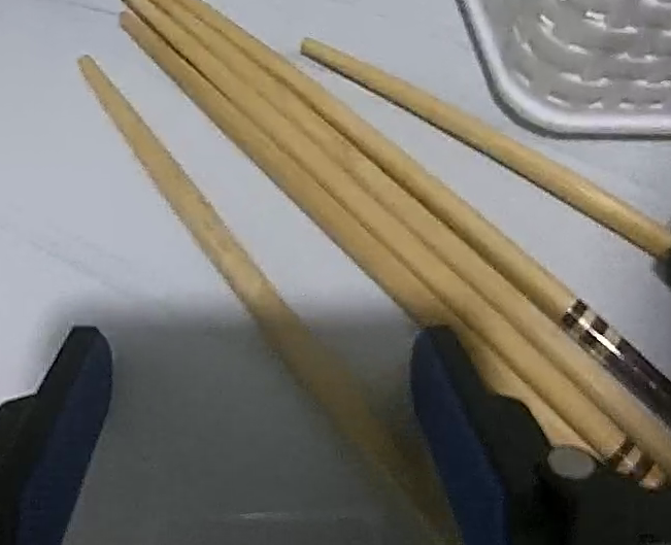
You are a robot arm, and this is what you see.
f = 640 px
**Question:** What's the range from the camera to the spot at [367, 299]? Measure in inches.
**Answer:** 5

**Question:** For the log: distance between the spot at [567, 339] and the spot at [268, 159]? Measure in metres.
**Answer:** 0.08

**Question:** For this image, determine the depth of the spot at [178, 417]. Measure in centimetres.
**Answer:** 12

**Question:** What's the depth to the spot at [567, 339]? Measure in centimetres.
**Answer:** 13

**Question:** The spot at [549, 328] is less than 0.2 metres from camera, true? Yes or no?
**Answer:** Yes.

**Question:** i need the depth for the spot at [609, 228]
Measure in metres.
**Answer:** 0.15

